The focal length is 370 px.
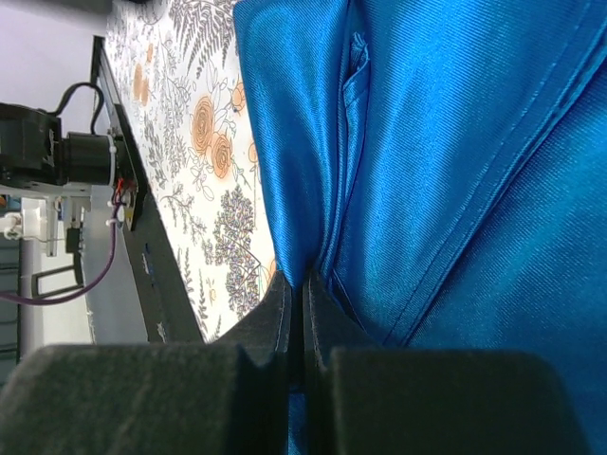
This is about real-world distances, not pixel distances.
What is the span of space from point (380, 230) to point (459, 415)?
97mm

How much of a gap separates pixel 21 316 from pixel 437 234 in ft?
8.590

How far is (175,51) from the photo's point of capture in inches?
12.02

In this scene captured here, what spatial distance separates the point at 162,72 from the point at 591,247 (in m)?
0.352

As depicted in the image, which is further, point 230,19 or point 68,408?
point 230,19

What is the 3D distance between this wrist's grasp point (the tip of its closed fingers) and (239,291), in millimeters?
78

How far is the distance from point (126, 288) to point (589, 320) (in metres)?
0.494

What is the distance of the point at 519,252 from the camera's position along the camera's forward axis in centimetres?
9.3

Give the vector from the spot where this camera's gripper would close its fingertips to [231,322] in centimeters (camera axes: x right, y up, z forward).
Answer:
(-4.2, -3.6, 7.7)

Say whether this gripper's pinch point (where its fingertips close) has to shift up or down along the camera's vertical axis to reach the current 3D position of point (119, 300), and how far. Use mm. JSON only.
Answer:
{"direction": "down", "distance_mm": 77}

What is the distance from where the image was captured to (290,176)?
0.134m

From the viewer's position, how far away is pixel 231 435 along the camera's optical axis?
33mm

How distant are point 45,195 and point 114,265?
0.152 m

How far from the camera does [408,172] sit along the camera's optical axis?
11.7cm

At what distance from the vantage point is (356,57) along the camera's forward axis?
131 millimetres

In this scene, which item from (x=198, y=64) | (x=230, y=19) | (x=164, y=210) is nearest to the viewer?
(x=230, y=19)

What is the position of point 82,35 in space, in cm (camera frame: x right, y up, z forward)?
(-37.5, 33.2, 62.2)

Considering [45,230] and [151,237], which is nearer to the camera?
[151,237]

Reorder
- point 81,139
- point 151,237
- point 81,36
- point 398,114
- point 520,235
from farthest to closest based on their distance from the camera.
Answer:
point 81,36
point 81,139
point 151,237
point 398,114
point 520,235

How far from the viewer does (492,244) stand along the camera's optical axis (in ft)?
0.322

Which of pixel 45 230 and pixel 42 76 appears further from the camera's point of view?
pixel 45 230

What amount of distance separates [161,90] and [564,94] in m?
0.333

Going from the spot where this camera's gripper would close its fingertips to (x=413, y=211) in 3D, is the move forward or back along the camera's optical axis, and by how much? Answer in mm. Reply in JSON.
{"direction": "back", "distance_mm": 34}

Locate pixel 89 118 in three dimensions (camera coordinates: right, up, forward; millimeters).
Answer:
(-418, 222, 719)

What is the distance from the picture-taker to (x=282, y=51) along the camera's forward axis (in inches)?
5.22

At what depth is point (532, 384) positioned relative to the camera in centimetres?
3.2

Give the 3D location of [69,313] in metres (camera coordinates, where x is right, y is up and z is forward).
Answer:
(-1.289, -0.449, 2.030)
